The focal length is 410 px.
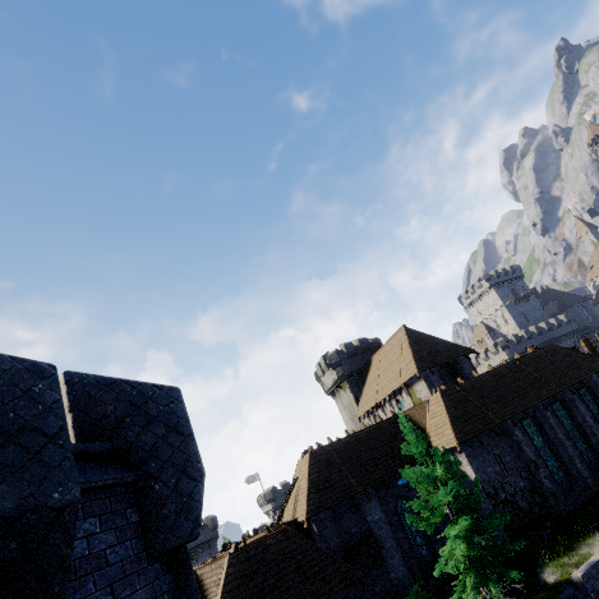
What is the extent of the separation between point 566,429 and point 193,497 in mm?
27845

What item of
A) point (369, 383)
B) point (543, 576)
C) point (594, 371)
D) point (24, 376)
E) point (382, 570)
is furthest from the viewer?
point (369, 383)

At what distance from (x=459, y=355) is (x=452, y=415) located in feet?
43.6

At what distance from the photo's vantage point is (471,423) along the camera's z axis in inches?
937

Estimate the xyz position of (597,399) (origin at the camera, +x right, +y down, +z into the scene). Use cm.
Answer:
(2103, 706, 2666)

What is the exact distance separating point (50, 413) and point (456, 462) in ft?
59.8

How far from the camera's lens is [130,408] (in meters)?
5.18

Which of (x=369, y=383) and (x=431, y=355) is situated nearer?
(x=431, y=355)

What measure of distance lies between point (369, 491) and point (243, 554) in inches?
307

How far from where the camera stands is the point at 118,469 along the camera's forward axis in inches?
182

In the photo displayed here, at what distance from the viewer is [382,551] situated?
22.1 metres

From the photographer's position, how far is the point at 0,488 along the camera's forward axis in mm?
2859

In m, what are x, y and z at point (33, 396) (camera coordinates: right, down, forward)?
(-2.06, 0.77, 3.46)

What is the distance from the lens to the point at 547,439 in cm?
2430

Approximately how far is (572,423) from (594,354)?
9286mm

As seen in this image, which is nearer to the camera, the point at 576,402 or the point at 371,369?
the point at 576,402

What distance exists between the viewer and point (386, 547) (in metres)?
22.2

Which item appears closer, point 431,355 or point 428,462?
point 428,462

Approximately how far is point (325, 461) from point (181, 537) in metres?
21.8

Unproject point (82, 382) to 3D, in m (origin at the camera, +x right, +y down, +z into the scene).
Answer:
(-2.51, 0.98, 5.11)

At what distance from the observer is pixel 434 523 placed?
57.9ft

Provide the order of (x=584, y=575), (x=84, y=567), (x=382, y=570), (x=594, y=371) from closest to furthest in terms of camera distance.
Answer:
(x=84, y=567) → (x=584, y=575) → (x=382, y=570) → (x=594, y=371)

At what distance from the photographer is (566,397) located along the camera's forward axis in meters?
26.1
